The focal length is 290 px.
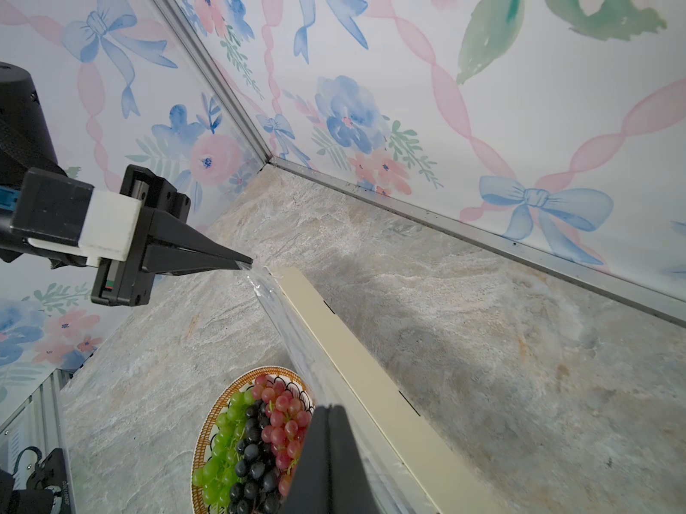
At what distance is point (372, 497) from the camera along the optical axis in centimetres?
6.1

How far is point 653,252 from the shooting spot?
0.330m

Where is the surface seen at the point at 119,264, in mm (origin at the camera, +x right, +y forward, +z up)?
(-160, 202, -5)

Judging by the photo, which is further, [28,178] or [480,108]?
[480,108]

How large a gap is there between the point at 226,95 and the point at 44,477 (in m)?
0.823

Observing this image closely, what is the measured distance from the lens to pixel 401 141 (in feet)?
1.505

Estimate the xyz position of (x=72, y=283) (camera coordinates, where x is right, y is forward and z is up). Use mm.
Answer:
(-623, 646, -57)

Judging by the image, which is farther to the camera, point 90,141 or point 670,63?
point 90,141

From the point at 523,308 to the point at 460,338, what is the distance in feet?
0.296

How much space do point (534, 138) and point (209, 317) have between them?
59.4 centimetres

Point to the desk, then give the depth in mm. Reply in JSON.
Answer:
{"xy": [432, 339], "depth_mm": 412}

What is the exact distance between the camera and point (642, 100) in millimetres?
246

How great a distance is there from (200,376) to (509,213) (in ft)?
1.864

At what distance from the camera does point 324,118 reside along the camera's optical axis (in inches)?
21.47

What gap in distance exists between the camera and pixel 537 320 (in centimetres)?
38.0

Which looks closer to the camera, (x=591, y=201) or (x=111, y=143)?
(x=591, y=201)

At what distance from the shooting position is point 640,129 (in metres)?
0.260

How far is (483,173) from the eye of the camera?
40.3 cm
